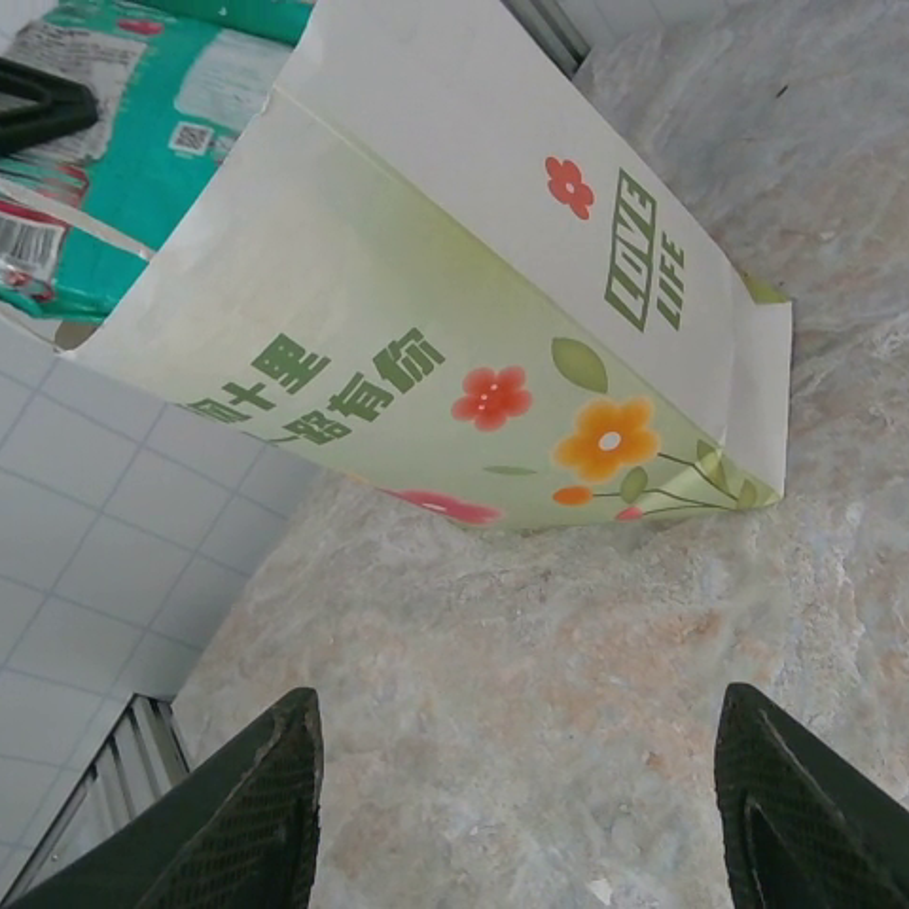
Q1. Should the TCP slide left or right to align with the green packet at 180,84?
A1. Left.

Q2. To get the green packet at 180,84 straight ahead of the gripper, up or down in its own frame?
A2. Up.

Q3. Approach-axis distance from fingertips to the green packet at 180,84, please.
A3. ~9 in.

